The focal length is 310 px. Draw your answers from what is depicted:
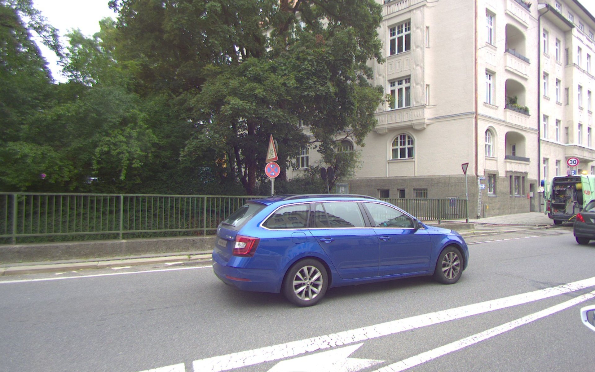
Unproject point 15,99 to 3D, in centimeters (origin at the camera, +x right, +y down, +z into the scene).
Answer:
(-1007, -301, 1082)

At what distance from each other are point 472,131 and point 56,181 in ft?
73.3

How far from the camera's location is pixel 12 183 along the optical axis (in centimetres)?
1067

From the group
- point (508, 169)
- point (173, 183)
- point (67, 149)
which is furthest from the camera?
point (508, 169)

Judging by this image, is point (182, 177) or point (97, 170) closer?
point (97, 170)

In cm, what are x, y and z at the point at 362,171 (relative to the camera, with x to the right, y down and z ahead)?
(512, -130, 2483)

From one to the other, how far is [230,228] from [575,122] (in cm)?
3848

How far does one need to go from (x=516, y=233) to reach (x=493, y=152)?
12506 millimetres

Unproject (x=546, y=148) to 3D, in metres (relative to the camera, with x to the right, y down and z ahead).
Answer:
(21.67, -3.34, 26.85)

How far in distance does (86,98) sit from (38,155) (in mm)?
2762

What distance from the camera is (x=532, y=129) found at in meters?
25.2

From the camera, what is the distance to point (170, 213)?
13.0 metres

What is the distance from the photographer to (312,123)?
17.0m

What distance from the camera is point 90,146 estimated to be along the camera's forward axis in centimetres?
1076

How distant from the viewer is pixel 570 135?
28451 mm

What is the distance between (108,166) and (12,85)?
375cm

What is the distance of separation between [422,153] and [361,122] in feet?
34.5

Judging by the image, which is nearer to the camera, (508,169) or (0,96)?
(0,96)

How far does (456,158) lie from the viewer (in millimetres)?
20511

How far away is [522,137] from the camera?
79.8ft

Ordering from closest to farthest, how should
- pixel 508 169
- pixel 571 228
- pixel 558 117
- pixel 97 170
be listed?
1. pixel 571 228
2. pixel 97 170
3. pixel 508 169
4. pixel 558 117

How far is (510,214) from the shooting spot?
20.7m

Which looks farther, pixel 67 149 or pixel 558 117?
pixel 558 117
